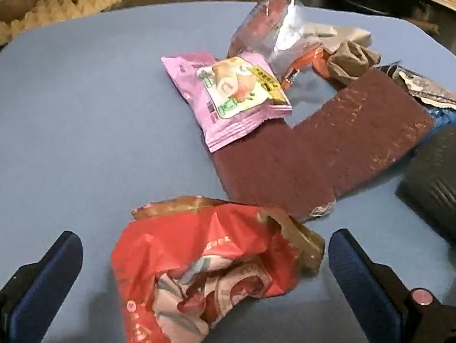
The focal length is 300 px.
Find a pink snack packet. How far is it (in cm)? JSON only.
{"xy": [232, 95], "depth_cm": 19.1}
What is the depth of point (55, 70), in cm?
28.3
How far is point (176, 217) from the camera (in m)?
0.124
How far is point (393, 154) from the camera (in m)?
0.157
